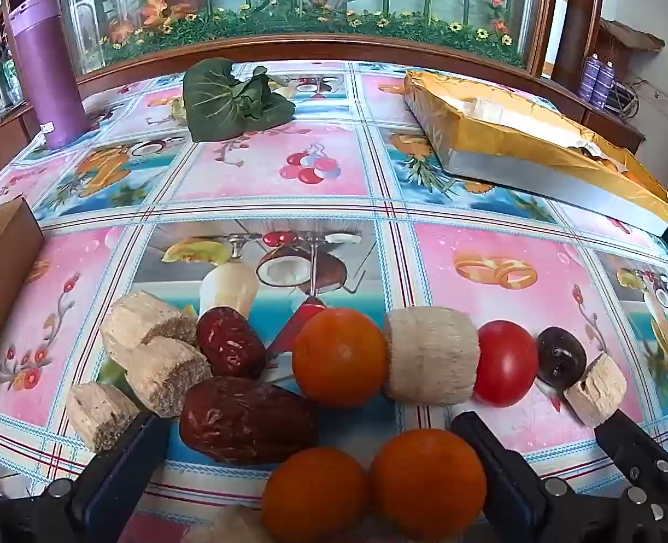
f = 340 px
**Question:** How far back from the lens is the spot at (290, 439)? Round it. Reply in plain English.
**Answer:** Depth: 0.09 m.

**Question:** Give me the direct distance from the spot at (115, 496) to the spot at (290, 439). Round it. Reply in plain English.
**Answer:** Around 0.05 m, point to point.

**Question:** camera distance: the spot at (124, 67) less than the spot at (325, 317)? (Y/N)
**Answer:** N.

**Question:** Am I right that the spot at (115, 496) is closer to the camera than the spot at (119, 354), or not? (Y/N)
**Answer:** Y.

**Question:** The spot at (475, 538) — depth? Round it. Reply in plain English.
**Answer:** Depth: 0.08 m.

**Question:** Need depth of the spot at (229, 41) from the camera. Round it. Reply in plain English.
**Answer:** About 0.91 m from the camera.

